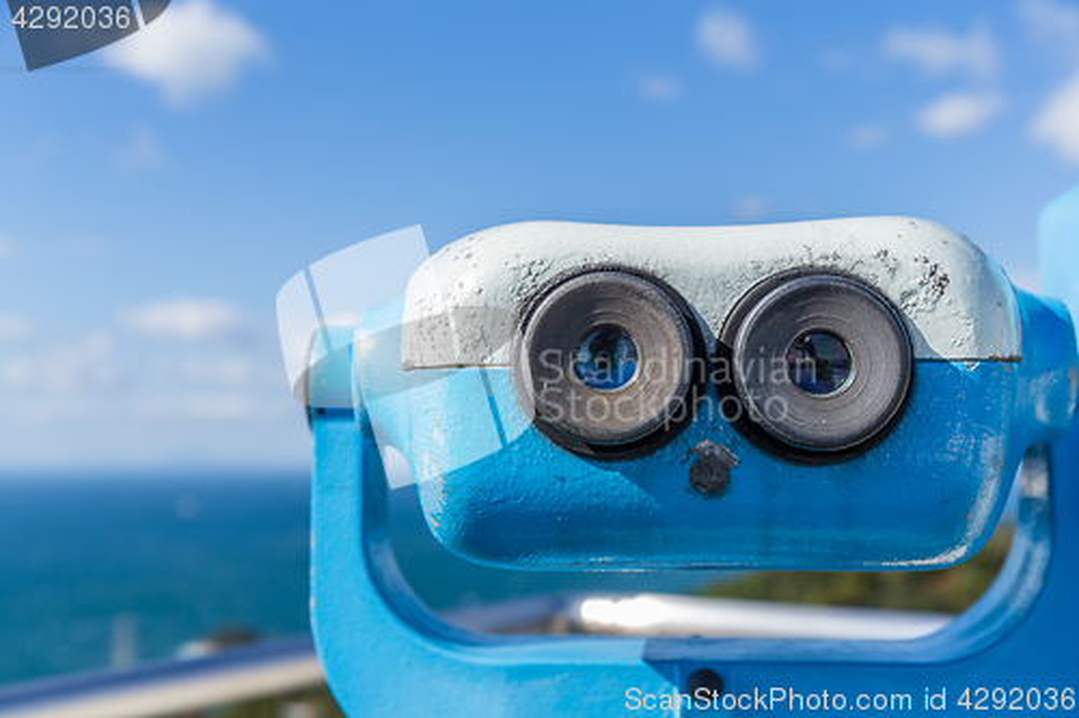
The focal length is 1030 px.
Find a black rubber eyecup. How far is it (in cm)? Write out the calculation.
Location: (622, 399)
Opposite edges: (572, 277), (642, 451)
Size in pixels = √((642 - 572)² + (451 - 277)²) = 188 px
Actual size ≈ 5.8 cm
Distance = focal length · actual size / size in pixels = 1030 · 5.8 / 188 = 31.8 cm
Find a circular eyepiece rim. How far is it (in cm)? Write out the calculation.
Location: (678, 399)
Opposite edges: (557, 277), (663, 445)
Size in pixels = √((663 - 557)² + (445 - 277)²) = 199 px
Actual size ≈ 6.3 cm
Distance = focal length · actual size / size in pixels = 1030 · 6.3 / 199 = 32.6 cm
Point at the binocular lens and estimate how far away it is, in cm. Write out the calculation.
Location: (816, 365)
Opposite edges: (771, 279), (862, 449)
Size in pixels = √((862 - 771)² + (449 - 279)²) = 193 px
Actual size ≈ 6.0 cm
Distance = focal length · actual size / size in pixels = 1030 · 6.0 / 193 = 32.0 cm
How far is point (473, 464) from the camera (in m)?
0.34
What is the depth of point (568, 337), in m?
0.32
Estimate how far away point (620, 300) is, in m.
0.32
